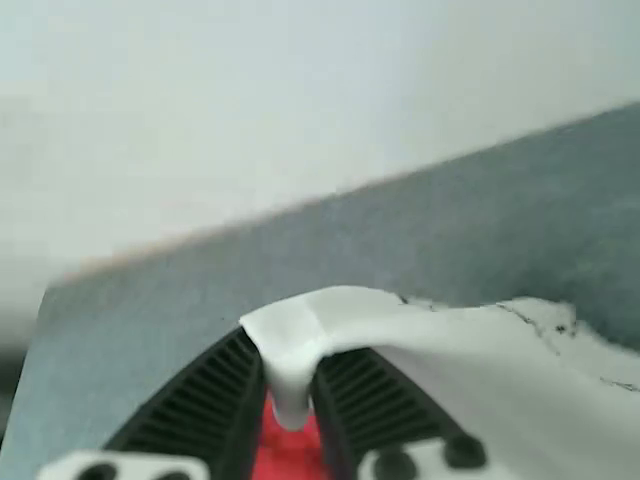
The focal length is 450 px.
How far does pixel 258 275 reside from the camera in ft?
1.571

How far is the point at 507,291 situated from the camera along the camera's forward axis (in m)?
0.380

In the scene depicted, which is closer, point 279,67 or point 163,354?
point 279,67

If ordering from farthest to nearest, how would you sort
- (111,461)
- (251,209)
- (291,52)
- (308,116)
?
(251,209) > (308,116) > (291,52) > (111,461)

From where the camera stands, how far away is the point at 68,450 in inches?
17.39

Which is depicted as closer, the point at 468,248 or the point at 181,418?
the point at 181,418

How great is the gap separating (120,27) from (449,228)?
325mm

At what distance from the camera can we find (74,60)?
35.8 cm

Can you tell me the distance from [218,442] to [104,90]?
0.376m

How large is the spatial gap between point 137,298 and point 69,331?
0.300 feet

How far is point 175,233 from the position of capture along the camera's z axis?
539 mm

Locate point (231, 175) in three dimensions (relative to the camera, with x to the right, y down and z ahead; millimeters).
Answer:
(-91, -68, 471)

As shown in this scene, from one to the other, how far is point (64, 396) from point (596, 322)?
0.509 meters

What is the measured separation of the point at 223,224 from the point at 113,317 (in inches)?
6.41

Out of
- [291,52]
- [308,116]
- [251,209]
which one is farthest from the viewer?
[251,209]

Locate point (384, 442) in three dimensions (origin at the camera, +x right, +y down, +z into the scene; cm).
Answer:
(1.2, 3.7, 8.2)

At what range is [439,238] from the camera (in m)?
0.430

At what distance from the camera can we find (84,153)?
1.410 ft

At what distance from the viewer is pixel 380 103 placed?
0.419 m

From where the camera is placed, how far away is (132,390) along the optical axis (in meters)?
0.454

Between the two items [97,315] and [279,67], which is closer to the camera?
[279,67]

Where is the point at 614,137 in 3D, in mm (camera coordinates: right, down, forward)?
(278, -97, 425)

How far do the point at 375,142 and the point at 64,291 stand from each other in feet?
1.398
